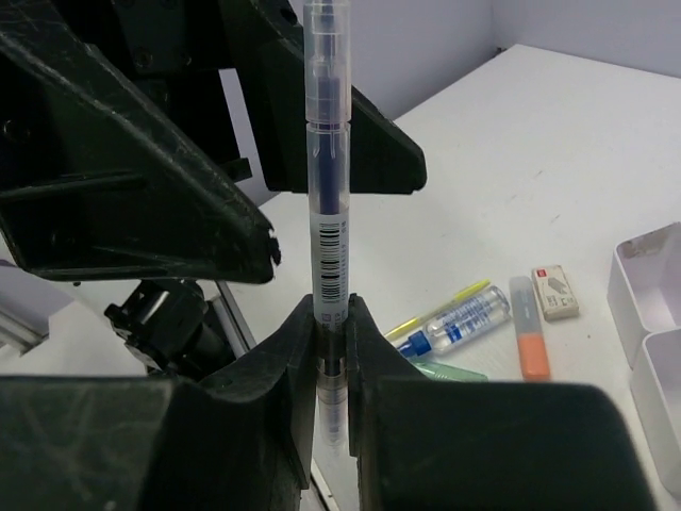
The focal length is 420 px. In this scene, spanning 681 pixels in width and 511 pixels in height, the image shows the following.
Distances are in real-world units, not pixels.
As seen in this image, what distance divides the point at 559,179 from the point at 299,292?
1.209 feet

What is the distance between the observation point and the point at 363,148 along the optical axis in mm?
134

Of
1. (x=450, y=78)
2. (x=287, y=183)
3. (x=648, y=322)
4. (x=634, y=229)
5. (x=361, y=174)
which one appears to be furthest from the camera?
(x=450, y=78)

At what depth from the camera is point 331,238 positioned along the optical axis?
103mm

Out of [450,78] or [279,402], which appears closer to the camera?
[279,402]

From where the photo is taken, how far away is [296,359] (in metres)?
0.089

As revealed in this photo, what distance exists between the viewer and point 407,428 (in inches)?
1.23

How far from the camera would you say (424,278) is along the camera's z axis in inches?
19.76

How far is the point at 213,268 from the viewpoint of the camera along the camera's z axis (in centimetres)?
9.0

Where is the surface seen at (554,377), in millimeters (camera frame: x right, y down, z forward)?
(188, 114, 379)

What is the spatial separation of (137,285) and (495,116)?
0.573 metres

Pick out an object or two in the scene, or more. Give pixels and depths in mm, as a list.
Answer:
- orange highlighter (531,341): 392 mm
- blue-capped tube (458,320): 428 mm
- white pen (325,192): 96 mm
- green highlighter (447,371): 403 mm
- eraser (555,291): 418 mm

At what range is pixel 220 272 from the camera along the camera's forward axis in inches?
3.49

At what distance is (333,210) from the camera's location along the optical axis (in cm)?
9.9

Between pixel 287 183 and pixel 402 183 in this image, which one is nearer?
pixel 402 183

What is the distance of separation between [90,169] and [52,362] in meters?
0.659

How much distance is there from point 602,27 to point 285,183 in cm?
71.0

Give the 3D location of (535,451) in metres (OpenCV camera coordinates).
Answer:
(0.014, 0.015, 0.030)
